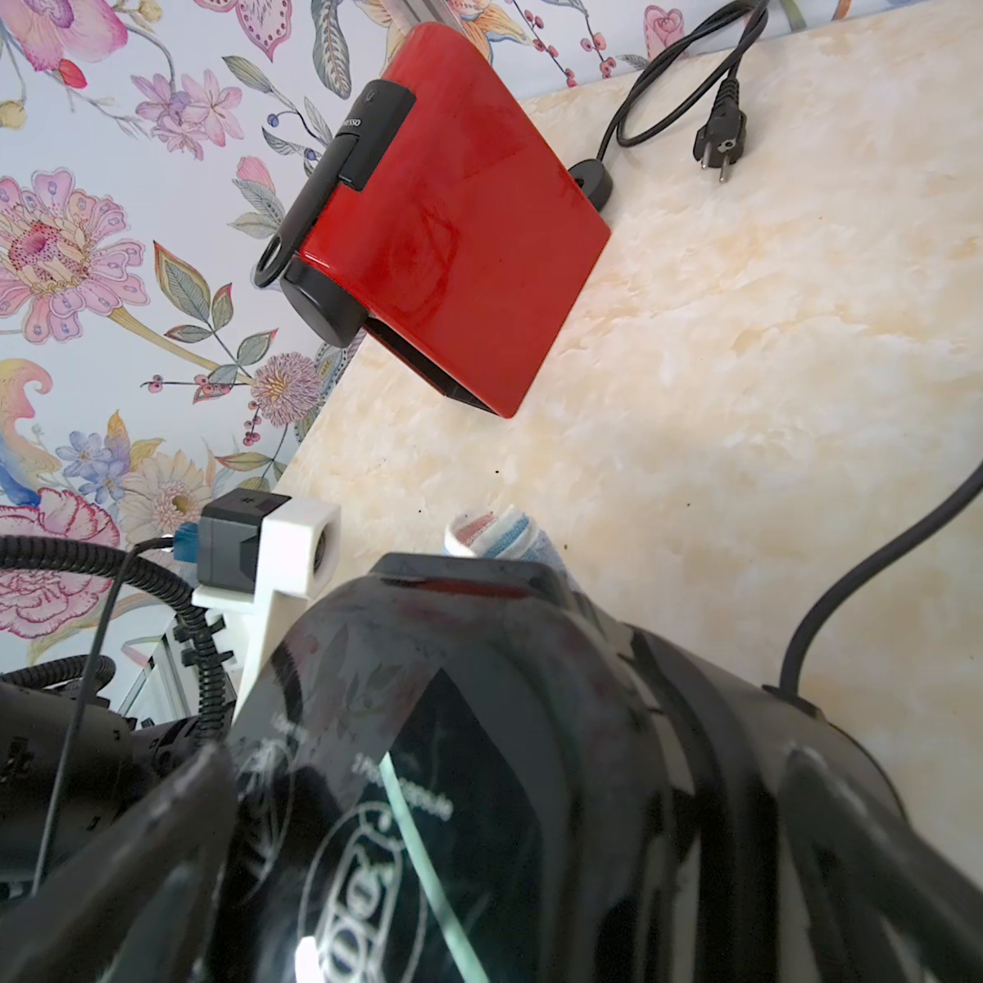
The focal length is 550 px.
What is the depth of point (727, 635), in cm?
28.7
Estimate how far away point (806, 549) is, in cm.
28.0
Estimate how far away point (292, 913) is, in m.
0.079
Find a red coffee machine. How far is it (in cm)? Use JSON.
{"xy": [441, 237], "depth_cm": 38.7}
